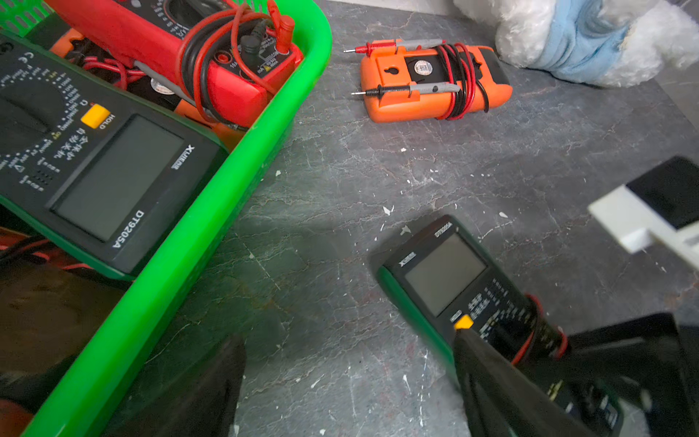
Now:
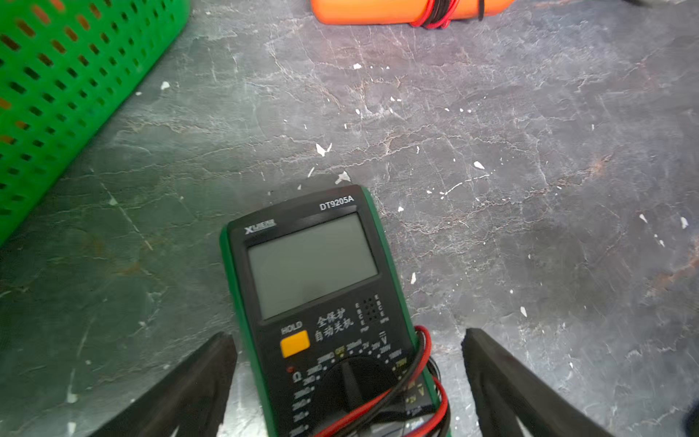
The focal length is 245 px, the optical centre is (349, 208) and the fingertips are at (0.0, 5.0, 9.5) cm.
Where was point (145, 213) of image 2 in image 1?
[273, 263]
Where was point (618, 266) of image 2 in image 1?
[631, 290]
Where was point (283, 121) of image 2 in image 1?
[358, 191]
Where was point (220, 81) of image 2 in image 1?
[313, 167]
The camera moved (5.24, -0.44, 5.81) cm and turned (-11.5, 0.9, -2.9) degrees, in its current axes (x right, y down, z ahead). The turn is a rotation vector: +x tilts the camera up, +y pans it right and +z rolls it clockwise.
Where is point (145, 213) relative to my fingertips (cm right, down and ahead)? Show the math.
Match in image 1: (273, 263)
Lens distortion: small
Without the rotation = (273, 263) rotated by (11.5, -0.9, 2.9) degrees = (269, 209)
Parallax in x = 269 - 145 = 124 px
Pixels from centre = 269 - 349 = -80 px
Depth = (focal length * move right - pixels from centre * move ahead) / parallax = (245 * 5.24 - (-80) * 5.81) / 124 = (1283.8 - (-464.8)) / 124 = 1748.6 / 124 = 14.1 cm
Right of the camera = (x - centre x) * depth / focal length = (145 - 349) * 14.1 / 245 = -11.7 cm
Down from the camera = (y - centre y) * depth / focal length = (213 - 208) * 14.1 / 245 = 0.3 cm
Offset = (right, down, depth) - fingertips = (-11.7, 0.3, 14.1) - (0.0, 5.0, 9.5) = (-11.7, -4.7, 4.6) cm
Is that point where the fingertips would close? no
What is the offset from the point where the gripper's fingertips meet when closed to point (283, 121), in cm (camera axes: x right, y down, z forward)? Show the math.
Match in image 1: (358, 191)
Lens distortion: small
Without the rotation = (358, 191) rotated by (11.5, -0.9, 2.9) degrees = (357, 141)
Parallax in x = 357 - 283 = 74 px
Pixels from centre = 357 - 349 = 8 px
Depth = (focal length * move right - pixels from centre * move ahead) / parallax = (245 * 5.24 - 8 * 5.81) / 74 = (1283.8 - 46.48) / 74 = 1237.32 / 74 = 16.7 cm
Right of the camera ≈ -4.5 cm
Down from the camera ≈ -5.6 cm
Offset = (right, down, depth) - fingertips = (-4.5, -5.6, 16.7) - (0.0, 5.0, 9.5) = (-4.5, -10.6, 7.2) cm
Is that point where the fingertips would close? no
